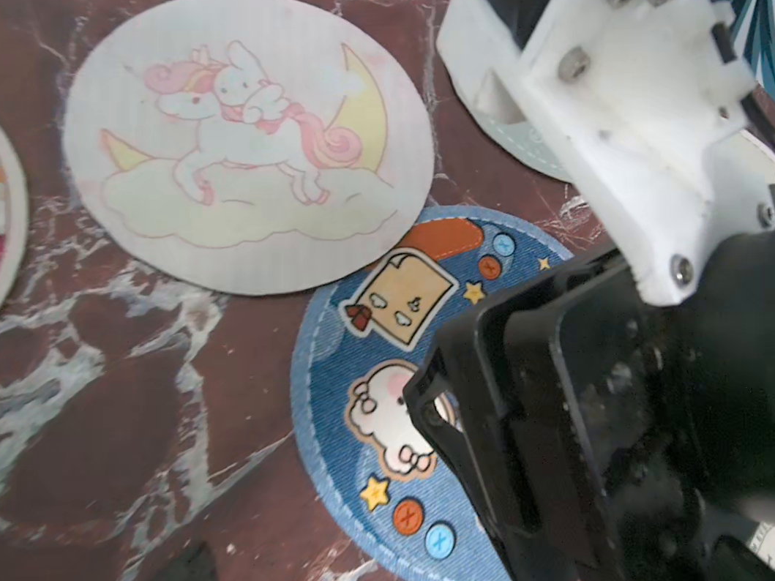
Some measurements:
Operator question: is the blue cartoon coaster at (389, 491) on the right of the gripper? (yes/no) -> no
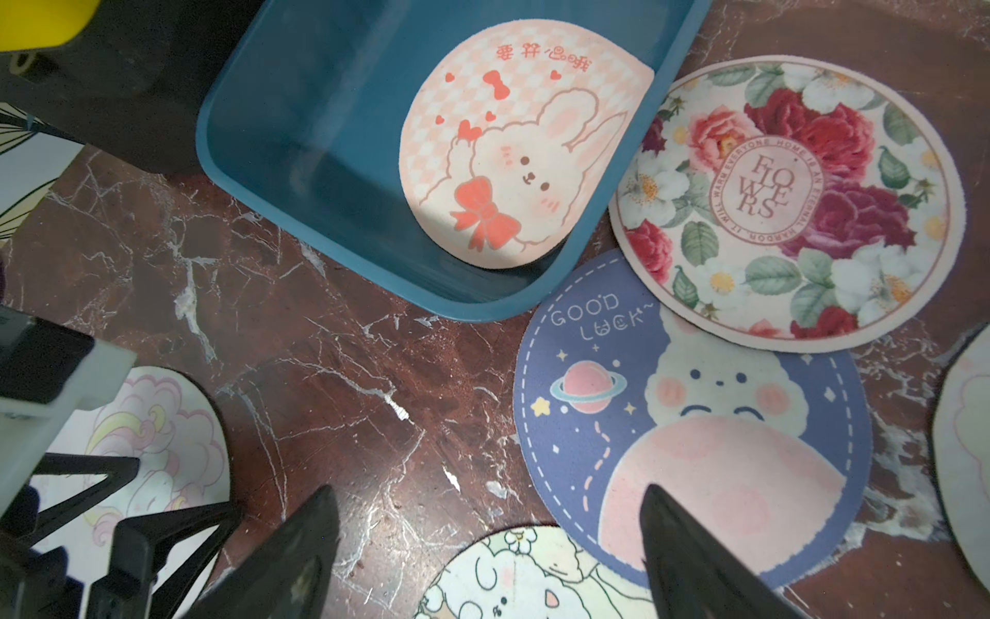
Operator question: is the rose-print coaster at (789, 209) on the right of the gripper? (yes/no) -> yes
